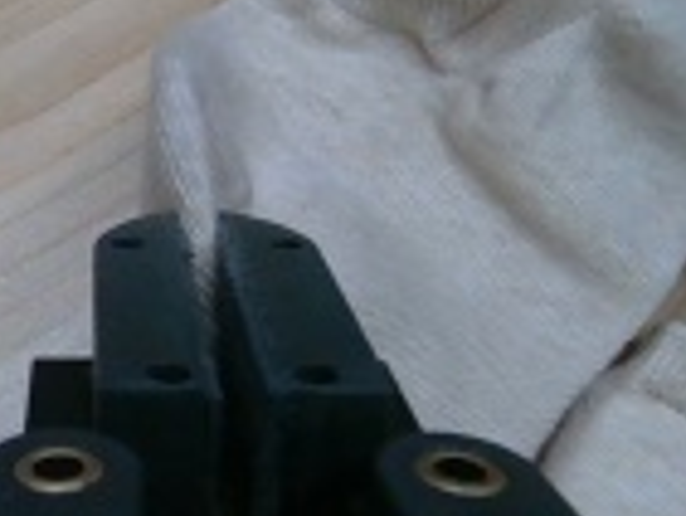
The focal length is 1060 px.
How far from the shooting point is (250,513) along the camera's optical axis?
0.082m

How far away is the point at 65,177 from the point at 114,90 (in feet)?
0.080

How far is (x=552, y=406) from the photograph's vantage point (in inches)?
6.43

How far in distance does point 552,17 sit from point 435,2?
0.019m

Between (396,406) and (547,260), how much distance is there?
3.90 inches

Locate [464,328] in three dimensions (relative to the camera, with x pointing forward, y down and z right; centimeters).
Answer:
(16.0, 1.0, 1.6)

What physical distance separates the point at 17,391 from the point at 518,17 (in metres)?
0.101

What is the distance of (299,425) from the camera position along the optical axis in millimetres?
79

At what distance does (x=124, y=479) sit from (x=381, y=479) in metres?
0.017

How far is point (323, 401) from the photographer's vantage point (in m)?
0.079

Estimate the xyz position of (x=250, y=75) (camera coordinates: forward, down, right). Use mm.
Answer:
(162, -28, -14)

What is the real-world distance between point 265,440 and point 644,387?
11.1 cm

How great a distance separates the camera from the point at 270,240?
0.106 m

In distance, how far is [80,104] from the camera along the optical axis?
197 mm

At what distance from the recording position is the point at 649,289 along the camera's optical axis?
178 mm

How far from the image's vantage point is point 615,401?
0.574ft

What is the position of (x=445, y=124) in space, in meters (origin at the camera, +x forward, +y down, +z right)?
(0.177, -0.021, 0.015)

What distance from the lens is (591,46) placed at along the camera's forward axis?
184mm
